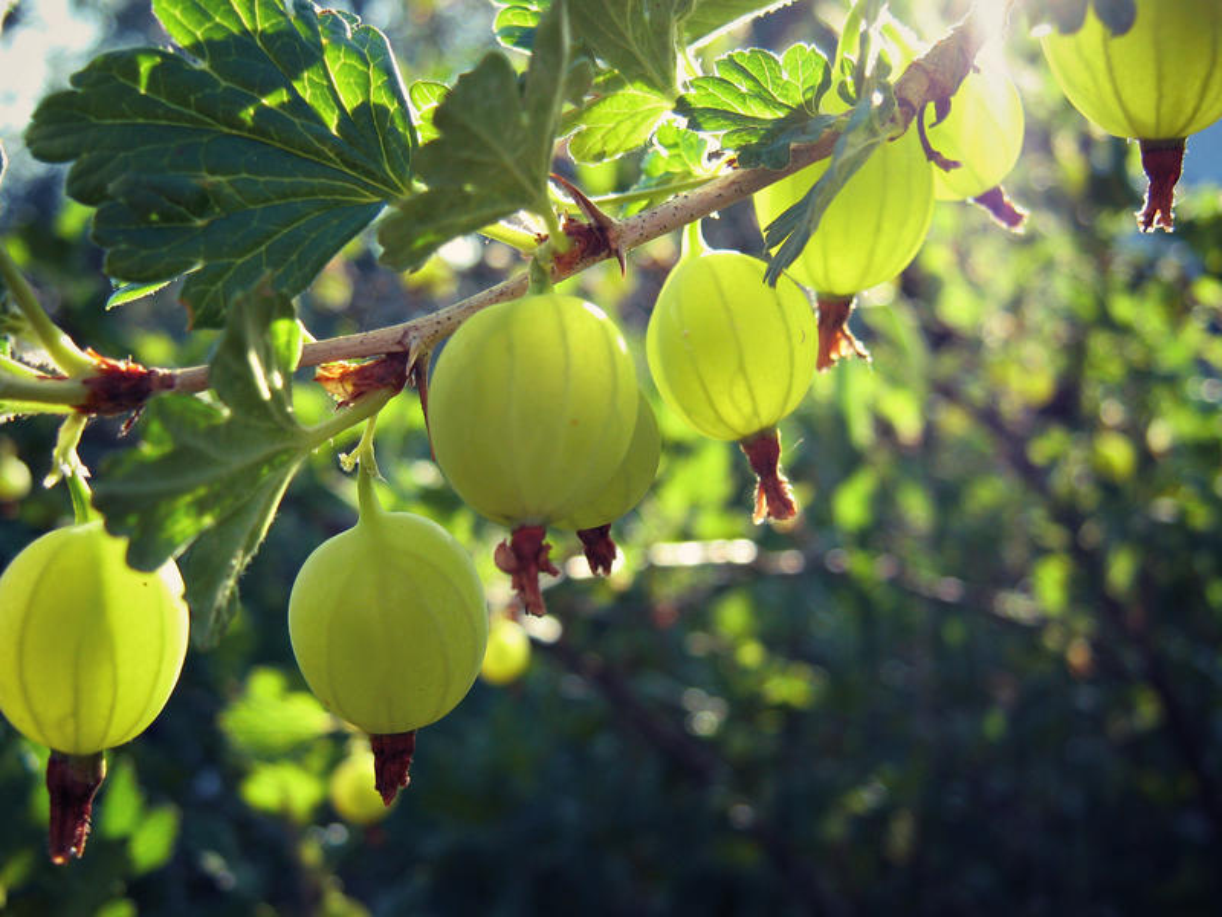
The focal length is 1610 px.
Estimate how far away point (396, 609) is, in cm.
13.7
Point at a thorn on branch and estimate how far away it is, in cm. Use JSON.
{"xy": [588, 233], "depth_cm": 14.2}
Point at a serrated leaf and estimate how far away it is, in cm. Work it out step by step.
Pixel: (213, 463)
Edges: (194, 638), (280, 295)
Span in the image = √((280 - 194)² + (638 - 295)²) = 354 px
Real span ≈ 2.8 cm
Distance from the camera = focal length · real span / span in the image = 1610 · 2.8 / 354 = 12.7 cm
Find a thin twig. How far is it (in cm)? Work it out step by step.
Pixel: (649, 222)
Edges: (173, 387), (979, 45)
Span in the image = √((979 - 173)² + (387 - 45)²) = 876 px
Real span ≈ 7.8 cm
Distance from the camera = focal length · real span / span in the image = 1610 · 7.8 / 876 = 14.3 cm
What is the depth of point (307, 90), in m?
0.143
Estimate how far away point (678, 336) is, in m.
0.144
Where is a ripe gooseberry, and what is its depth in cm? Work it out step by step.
Pixel: (387, 630)
Edges: (362, 468), (393, 798)
Span in the image = √((393 - 362)² + (798 - 468)²) = 331 px
Real span ≈ 2.8 cm
Distance from the camera = focal length · real span / span in the image = 1610 · 2.8 / 331 = 13.6 cm
